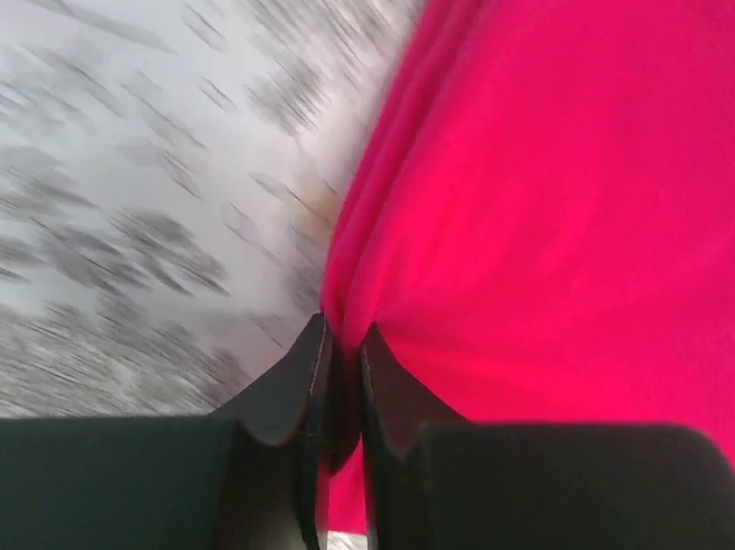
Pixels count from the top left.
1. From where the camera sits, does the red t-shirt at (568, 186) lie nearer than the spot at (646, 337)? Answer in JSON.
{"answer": true}
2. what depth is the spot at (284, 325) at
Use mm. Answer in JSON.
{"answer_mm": 156}
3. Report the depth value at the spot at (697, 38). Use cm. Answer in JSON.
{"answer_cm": 13.1}
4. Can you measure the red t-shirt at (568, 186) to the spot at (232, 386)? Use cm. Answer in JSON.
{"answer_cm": 11.5}
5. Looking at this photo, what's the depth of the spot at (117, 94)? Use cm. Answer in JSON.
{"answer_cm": 12.3}
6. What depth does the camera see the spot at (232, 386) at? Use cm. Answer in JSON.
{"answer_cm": 16.1}
